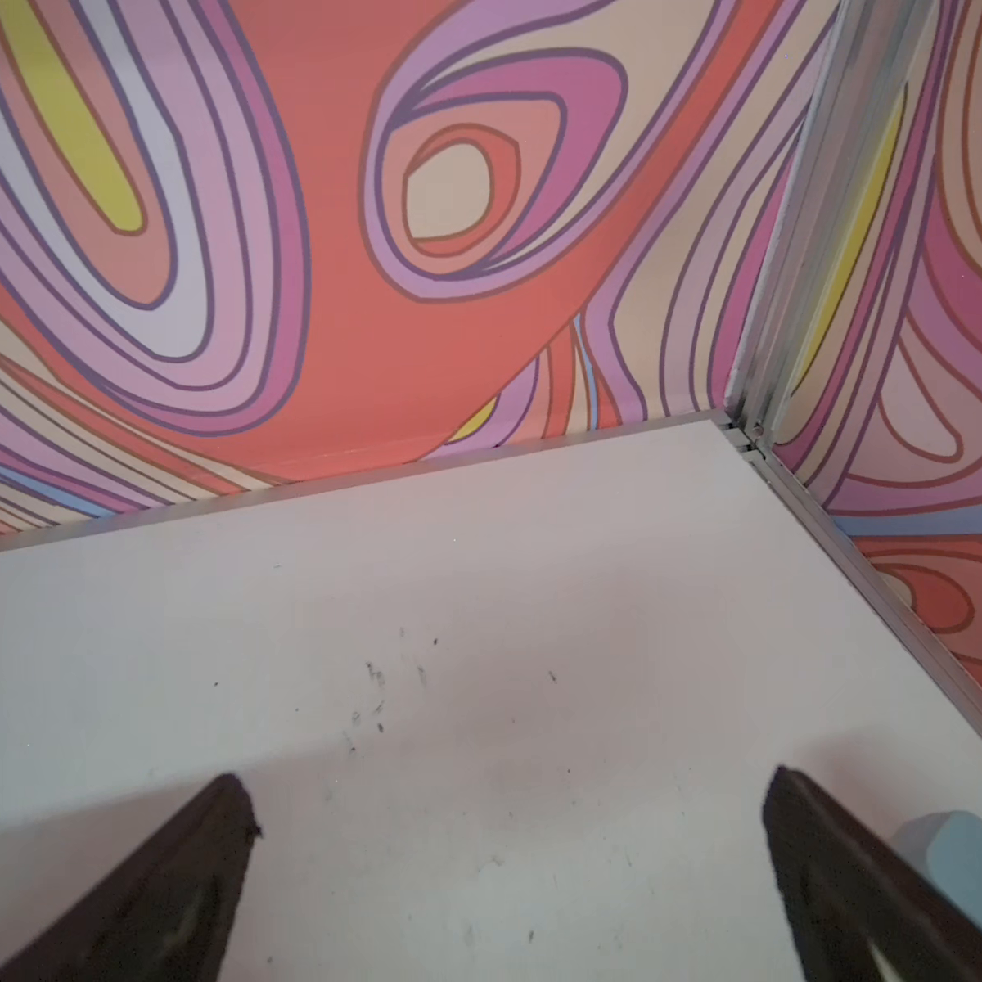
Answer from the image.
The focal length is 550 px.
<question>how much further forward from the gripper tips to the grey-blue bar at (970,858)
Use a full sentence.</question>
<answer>The gripper's remaining advance to be level with the grey-blue bar at (970,858) is 2.0 in.</answer>
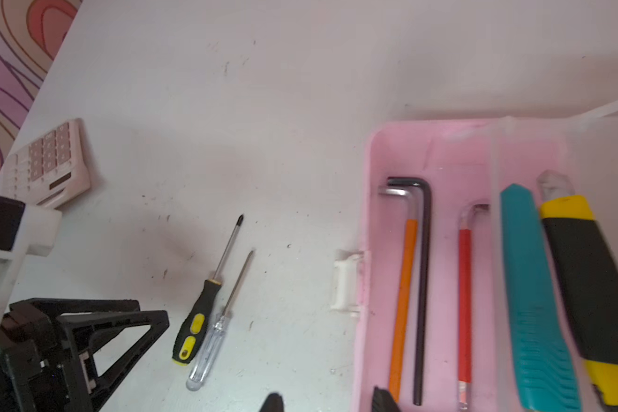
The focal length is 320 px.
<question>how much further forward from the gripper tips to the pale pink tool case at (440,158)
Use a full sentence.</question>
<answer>The gripper's remaining advance to be level with the pale pink tool case at (440,158) is 9.7 in.</answer>
